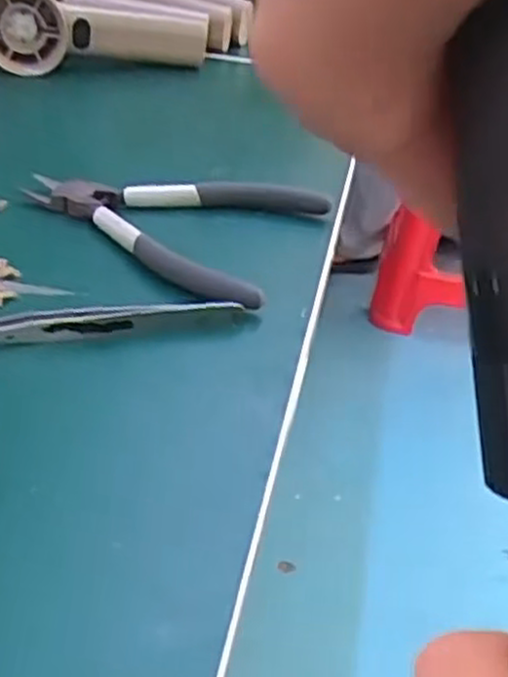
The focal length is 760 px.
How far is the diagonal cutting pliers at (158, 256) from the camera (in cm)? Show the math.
Opposite edges: (35, 175), (326, 216)
Physical size across the view ≈ 14.6 cm
Apparent size = √((326 − 35)² + (216 − 175)²) = 294 px
Distance from the camera = focal length × physical size / apparent size = 760 × 14.6 / 294 = 37.7 cm
